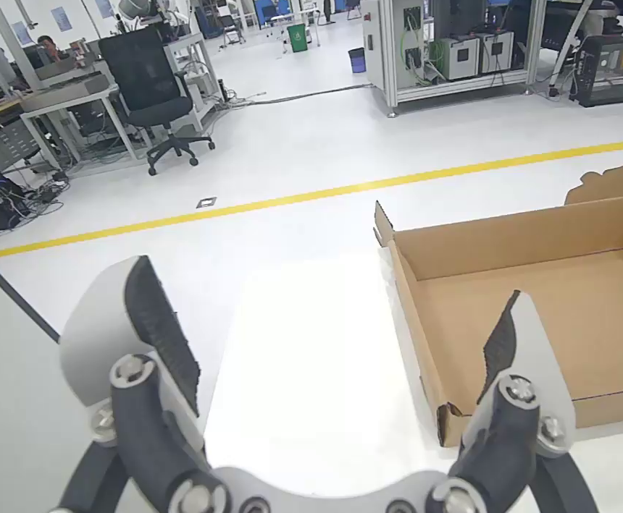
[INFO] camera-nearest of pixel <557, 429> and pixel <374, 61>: pixel <557, 429>
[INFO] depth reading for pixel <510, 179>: 5.8 feet
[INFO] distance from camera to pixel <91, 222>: 7.9 feet
